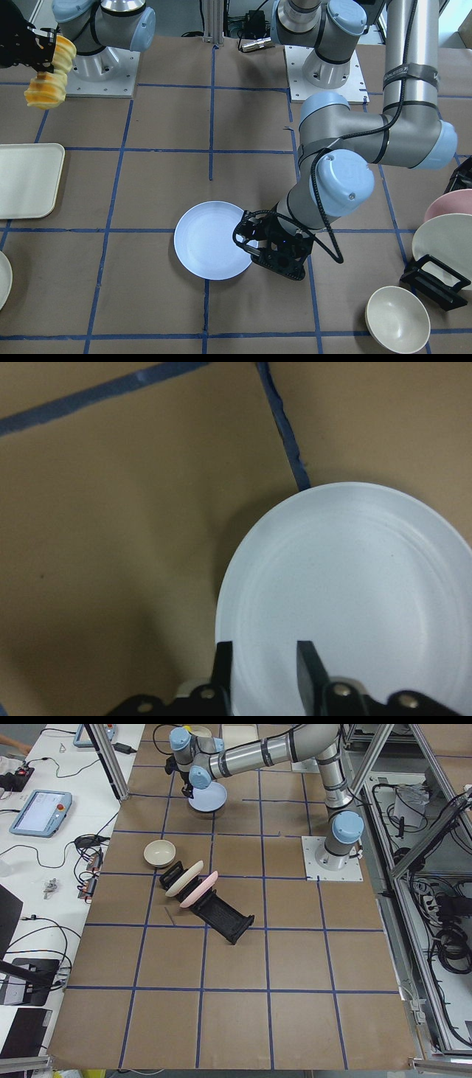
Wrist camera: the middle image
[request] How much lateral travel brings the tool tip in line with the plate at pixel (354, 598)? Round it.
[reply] The left-right offset of the plate at pixel (354, 598) with respect to the end effector is 8 cm right.
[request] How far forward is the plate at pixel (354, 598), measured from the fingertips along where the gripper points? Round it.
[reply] The plate at pixel (354, 598) lies ahead of the gripper tips, along the gripper axis, by 11 cm.
